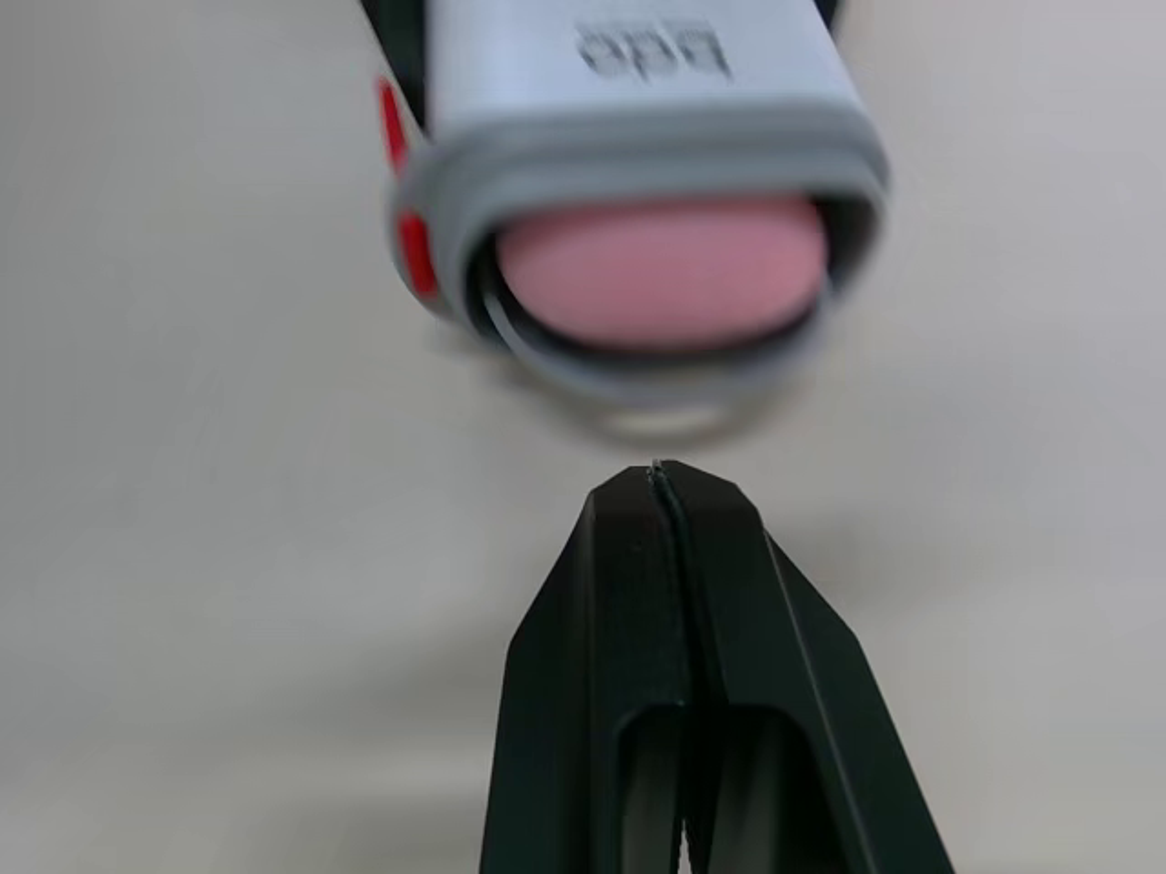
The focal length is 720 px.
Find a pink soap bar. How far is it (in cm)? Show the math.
Location: (665, 268)
Edge pixels: (508, 285), (825, 267)
Size in the image = √((825 - 508)² + (285 - 267)²) = 318 px
Real size ≈ 4.2 cm
Distance from the camera = focal length × real size / size in the image = 720 × 4.2 / 318 = 9.5 cm
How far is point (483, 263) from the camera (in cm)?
9.6
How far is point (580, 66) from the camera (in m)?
0.091
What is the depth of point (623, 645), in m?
0.061
